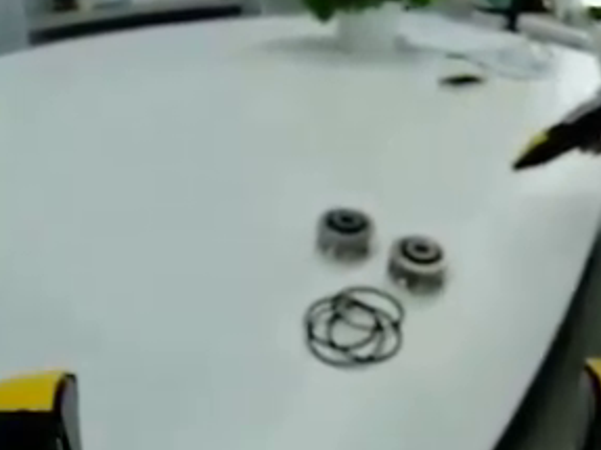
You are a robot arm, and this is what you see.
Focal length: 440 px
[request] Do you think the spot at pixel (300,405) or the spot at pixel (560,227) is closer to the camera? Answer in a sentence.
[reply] The spot at pixel (300,405) sits closer.
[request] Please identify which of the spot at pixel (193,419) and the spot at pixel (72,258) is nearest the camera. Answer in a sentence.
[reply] That's the spot at pixel (193,419).
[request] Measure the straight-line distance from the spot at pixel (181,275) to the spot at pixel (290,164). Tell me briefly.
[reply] 0.192 m or so.
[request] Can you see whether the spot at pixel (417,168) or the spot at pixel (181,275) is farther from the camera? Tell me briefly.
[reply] Probably the spot at pixel (417,168).
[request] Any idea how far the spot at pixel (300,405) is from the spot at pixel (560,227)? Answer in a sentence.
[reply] It comes to 0.297 m.
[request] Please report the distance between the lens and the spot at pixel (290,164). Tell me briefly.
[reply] 0.441 m.
